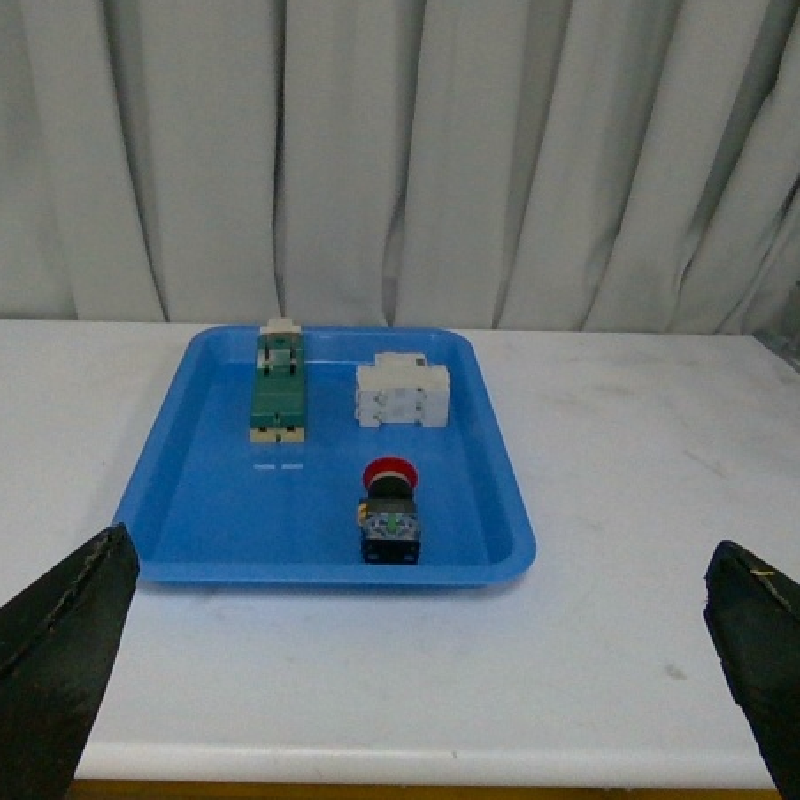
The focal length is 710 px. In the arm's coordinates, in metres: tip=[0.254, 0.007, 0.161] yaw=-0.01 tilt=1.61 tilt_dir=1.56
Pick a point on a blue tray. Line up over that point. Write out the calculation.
Blue tray: pixel (199, 515)
Where the gripper would land: below the image
Gap right in the image ≈ -0.106 m
Gap up in the image ≈ 0.317 m
Image right, in the arm's axes = (cos(yaw), sin(yaw)) = (cos(-0.01), sin(-0.01)) = (1.000, -0.010)
Image up, in the arm's axes = (-sin(yaw), cos(yaw)) = (0.010, 1.000)
Move = gap right × image right + gap up × image up = -0.106 × (1.000, -0.010) + 0.317 × (0.010, 1.000) = (-0.103, 0.318) m
Target = tip + move = (0.254, 0.007) + (-0.103, 0.318) = (0.151, 0.325) m
Length of the move = √((-0.103)² + 0.318²) = 0.334 m
Lined up to begin with (within 0.02 m)? 0.334 ≥ 0.02, so no
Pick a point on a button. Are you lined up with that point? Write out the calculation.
Button: pixel (386, 508)
Where the gripper would land: below the image
Gap right in the image ≈ 0.022 m
Gap up in the image ≈ 0.284 m
Image right, in the arm's axes = (cos(yaw), sin(yaw)) = (cos(-0.01), sin(-0.01)) = (1.000, -0.010)
Image up, in the arm's axes = (-sin(yaw), cos(yaw)) = (0.010, 1.000)
Move = gap right × image right + gap up × image up = 0.022 × (1.000, -0.010) + 0.284 × (0.010, 1.000) = (0.025, 0.284) m
Target = tip + move = (0.254, 0.007) + (0.025, 0.284) = (0.279, 0.291) m
Length of the move = √(0.025² + 0.284²) = 0.285 m
Lined up (within 0.02 m)? 0.285 ≥ 0.02, so no
